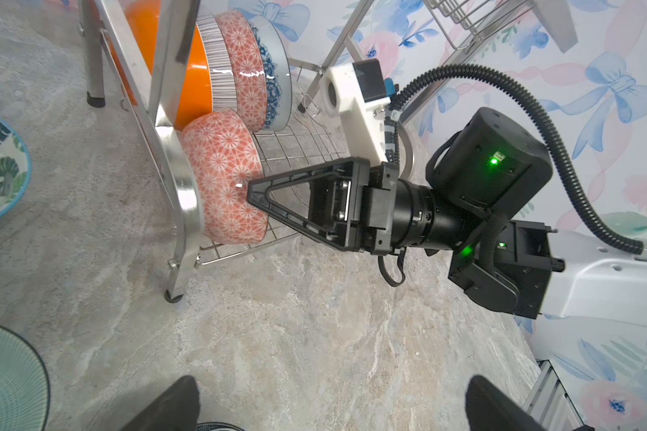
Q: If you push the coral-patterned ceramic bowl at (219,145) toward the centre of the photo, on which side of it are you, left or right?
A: Left
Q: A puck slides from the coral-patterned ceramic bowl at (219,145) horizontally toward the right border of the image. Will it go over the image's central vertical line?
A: Yes
